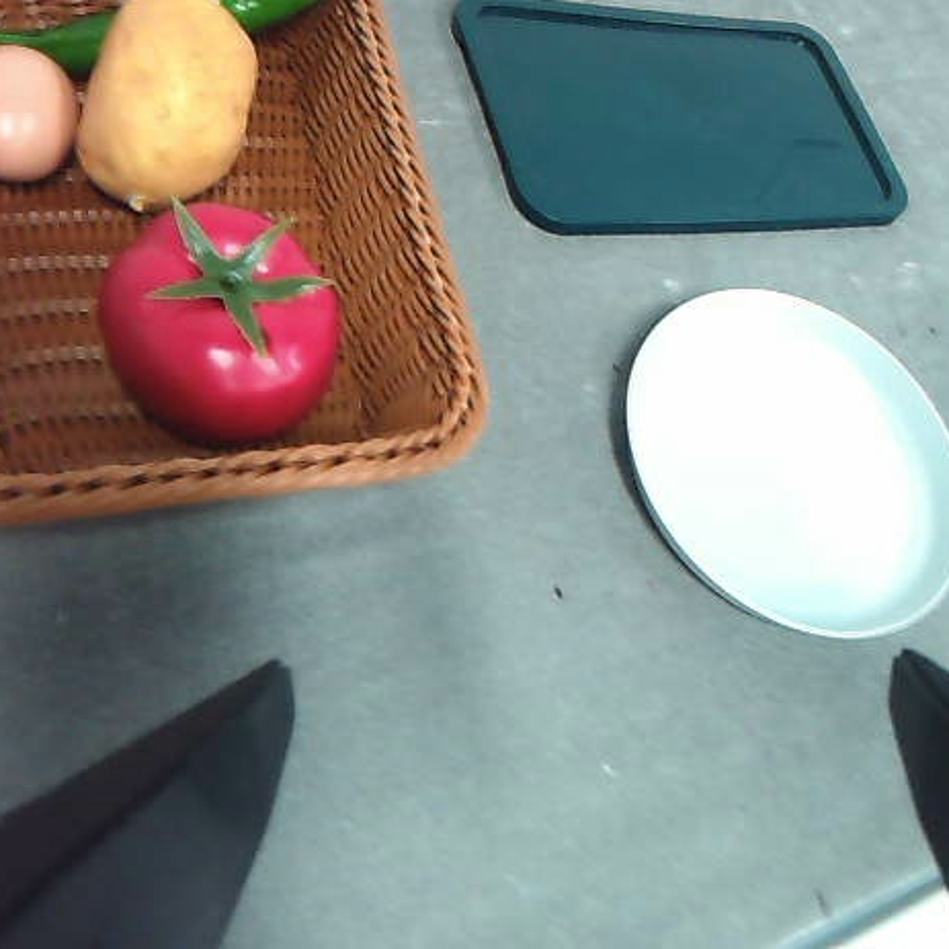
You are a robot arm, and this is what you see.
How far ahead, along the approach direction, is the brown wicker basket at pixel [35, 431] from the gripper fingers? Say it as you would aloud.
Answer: twenty-one centimetres
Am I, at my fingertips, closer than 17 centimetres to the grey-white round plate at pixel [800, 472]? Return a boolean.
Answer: false
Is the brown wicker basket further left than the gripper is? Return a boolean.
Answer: true
